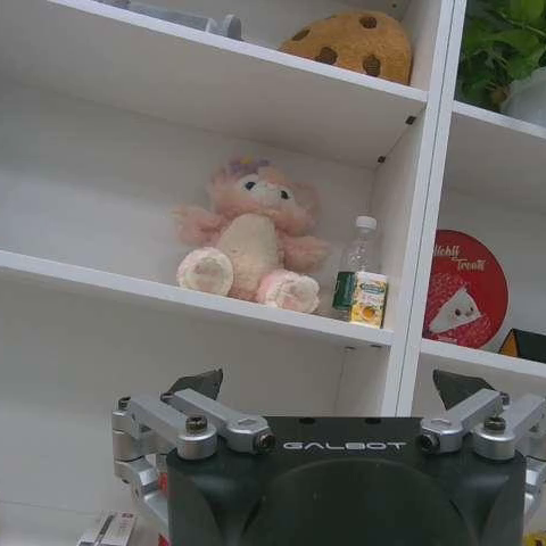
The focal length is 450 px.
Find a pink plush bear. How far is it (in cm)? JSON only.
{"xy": [253, 256], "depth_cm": 65.8}
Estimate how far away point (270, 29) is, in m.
0.866
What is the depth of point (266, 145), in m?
0.830
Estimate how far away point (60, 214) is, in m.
0.754
